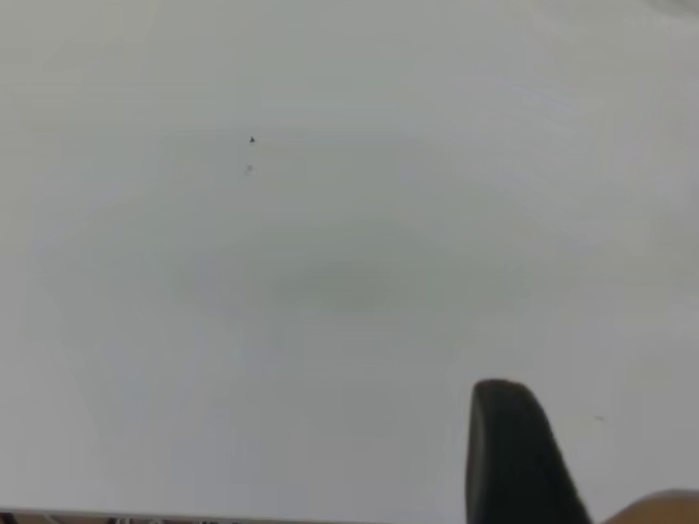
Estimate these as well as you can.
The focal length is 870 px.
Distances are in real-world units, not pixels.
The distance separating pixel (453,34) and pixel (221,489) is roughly 33.1 cm.
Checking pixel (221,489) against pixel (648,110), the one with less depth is pixel (221,489).
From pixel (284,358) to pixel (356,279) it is 6.4 cm.
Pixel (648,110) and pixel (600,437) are 21.6 cm apart.
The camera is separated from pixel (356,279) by 51.5 cm.
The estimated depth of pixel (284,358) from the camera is 49.6 cm.
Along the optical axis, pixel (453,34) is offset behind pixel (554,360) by 9.5 cm.
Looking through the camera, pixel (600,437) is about 47.7 cm away.
